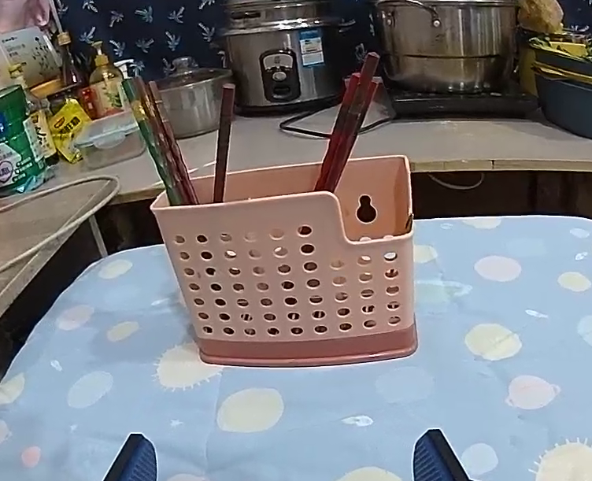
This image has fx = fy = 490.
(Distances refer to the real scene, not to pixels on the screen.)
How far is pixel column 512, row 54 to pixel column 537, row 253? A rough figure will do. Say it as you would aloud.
fifty-three centimetres

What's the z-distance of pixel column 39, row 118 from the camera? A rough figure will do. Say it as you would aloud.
ninety-four centimetres

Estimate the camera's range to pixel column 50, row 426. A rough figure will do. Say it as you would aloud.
thirty-six centimetres

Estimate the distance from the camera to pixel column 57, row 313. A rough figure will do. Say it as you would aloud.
fifty-two centimetres

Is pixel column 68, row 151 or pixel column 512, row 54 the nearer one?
pixel column 512, row 54

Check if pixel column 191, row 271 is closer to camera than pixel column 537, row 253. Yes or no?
yes

